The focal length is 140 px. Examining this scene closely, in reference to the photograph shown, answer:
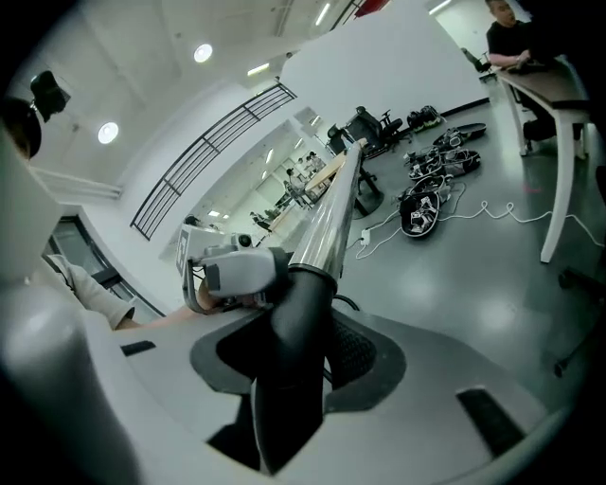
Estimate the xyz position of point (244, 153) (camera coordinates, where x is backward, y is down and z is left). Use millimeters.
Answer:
(-3365, -2218, 1453)

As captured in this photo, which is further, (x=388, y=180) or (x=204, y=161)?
(x=204, y=161)

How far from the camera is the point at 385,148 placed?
2.699 meters

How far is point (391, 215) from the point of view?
138.3 cm

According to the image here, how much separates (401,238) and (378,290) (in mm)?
513

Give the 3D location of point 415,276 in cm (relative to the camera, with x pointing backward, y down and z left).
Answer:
(-80.7, 26.5, -79.0)

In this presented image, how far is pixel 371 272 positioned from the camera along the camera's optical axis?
1.134m

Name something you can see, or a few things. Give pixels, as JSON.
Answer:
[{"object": "black handle", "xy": [295, 322]}]

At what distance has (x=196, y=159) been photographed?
10.013 feet

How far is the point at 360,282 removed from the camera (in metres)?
1.157

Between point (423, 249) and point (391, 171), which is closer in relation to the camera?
point (423, 249)

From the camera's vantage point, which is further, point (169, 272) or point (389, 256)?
point (169, 272)

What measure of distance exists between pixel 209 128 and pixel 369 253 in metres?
4.788

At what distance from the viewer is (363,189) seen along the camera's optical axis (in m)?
2.318

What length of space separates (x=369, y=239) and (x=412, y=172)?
3.180ft

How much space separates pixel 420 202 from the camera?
0.990 metres

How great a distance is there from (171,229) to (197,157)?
2.006 metres

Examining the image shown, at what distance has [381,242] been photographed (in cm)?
126.8
